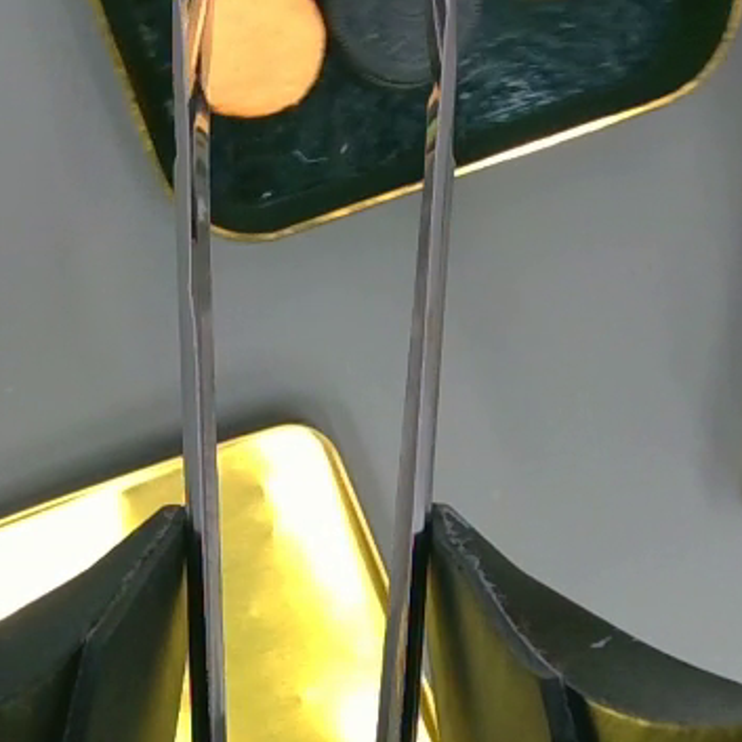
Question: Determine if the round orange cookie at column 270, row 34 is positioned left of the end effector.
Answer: yes

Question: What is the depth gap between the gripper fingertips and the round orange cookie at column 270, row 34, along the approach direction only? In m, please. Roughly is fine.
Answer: 0.16

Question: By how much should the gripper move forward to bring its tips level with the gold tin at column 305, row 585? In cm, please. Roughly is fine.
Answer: 7

